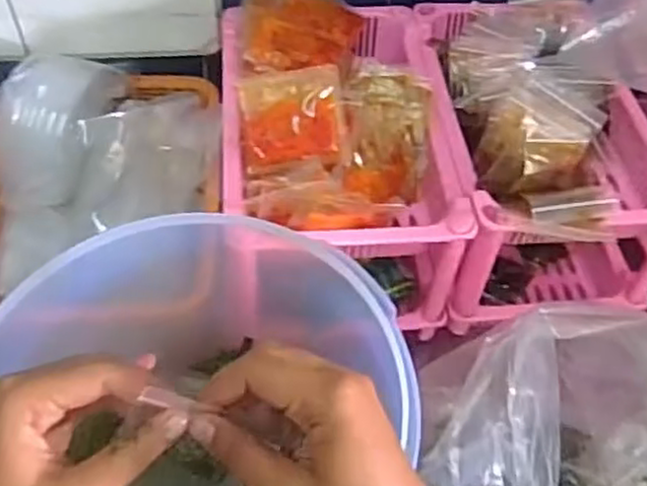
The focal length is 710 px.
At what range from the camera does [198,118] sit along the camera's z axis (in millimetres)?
722

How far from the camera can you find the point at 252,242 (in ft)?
1.75

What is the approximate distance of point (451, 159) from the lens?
2.059 ft

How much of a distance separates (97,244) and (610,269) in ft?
1.77

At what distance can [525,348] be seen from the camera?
18.81 inches

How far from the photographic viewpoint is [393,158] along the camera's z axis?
638 millimetres

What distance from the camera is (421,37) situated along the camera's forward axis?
720 mm

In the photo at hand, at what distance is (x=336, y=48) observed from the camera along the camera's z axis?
660 millimetres

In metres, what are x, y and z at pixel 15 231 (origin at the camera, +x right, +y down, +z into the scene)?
(-0.290, -0.015, 0.684)

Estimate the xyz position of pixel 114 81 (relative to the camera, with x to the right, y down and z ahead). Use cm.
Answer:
(-22.0, -17.4, 74.4)

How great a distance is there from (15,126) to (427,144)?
0.38m

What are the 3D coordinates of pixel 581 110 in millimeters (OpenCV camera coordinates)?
(220, -114, 586)

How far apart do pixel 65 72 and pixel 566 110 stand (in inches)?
18.22

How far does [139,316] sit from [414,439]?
10.29 inches

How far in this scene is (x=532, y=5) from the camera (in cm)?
74.4

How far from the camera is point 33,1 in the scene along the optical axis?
68.0cm
